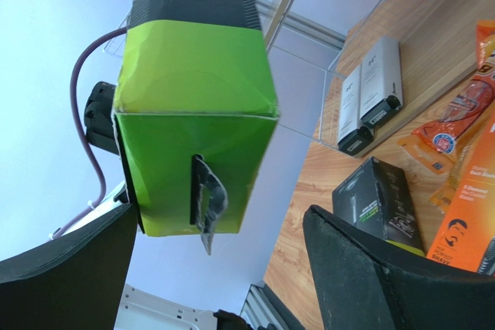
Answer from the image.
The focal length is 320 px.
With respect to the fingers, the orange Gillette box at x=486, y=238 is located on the right.
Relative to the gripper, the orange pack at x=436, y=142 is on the right.
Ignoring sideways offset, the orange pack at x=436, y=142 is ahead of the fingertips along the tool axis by 19 centimetres.
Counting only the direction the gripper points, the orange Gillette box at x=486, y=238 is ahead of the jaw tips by 4 centimetres.
